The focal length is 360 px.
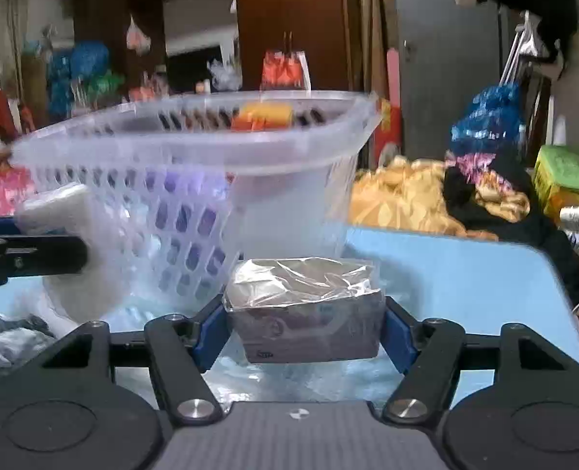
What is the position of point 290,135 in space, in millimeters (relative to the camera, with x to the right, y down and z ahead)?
(0, -44, 157)

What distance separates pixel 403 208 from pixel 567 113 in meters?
0.92

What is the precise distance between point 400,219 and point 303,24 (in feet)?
6.65

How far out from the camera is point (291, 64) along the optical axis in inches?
88.79

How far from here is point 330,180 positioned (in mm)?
206

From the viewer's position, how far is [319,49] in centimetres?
220.6

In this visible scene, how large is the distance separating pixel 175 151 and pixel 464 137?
4.698 ft

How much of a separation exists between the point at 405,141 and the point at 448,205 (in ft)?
5.63

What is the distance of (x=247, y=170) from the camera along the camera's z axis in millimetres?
159

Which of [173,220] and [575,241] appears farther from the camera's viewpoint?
[575,241]

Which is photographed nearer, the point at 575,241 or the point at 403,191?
the point at 575,241

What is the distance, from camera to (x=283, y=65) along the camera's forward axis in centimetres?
227.7

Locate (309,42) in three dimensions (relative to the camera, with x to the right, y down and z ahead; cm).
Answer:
(12.4, -129.9, 221.0)

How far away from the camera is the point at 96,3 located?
2589mm

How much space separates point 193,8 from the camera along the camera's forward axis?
2.86m

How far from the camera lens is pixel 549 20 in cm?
80.6

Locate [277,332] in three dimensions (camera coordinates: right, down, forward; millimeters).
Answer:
(-4, 36, 129)

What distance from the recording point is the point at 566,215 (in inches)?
31.72

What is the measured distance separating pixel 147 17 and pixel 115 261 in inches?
140.30

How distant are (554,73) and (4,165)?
11.314 ft

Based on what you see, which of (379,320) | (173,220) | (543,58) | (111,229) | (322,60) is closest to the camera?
(379,320)

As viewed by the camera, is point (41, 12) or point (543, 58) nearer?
point (543, 58)

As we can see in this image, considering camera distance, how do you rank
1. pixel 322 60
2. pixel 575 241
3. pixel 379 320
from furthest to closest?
pixel 322 60 > pixel 575 241 > pixel 379 320
